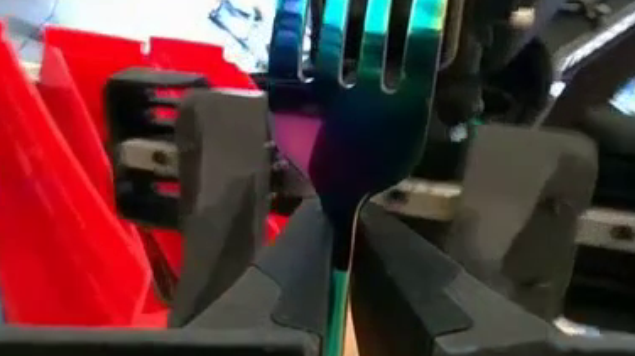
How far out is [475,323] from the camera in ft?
0.211

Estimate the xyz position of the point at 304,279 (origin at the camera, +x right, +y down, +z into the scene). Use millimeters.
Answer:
(-2, 14, 75)

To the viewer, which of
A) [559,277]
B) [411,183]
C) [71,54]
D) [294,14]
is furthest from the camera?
[71,54]

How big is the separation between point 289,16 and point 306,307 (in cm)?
4.5

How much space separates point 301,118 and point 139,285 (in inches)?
12.02

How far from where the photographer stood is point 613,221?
0.535ft

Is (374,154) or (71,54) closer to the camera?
(374,154)

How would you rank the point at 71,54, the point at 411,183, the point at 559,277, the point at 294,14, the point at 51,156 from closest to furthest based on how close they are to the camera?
1. the point at 294,14
2. the point at 559,277
3. the point at 411,183
4. the point at 51,156
5. the point at 71,54

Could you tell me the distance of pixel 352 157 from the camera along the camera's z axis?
0.093m

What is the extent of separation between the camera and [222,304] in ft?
0.220

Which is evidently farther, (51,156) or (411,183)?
(51,156)

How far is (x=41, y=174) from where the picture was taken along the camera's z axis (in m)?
0.421

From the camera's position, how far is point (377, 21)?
85 mm

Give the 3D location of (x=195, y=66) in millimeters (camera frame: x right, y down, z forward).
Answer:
(-146, -133, 634)

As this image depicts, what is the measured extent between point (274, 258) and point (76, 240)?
1.202ft

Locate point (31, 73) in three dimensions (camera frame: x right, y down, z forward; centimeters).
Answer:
(-28.5, -10.4, 51.7)

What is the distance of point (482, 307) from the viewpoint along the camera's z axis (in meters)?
0.068

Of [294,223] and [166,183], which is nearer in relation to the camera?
[294,223]

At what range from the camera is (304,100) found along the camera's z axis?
0.090 m

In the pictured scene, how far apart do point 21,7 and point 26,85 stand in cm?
264.1

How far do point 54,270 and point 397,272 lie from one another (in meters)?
0.405

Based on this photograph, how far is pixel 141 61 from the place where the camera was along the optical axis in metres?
0.561

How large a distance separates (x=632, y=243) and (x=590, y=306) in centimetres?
2.6
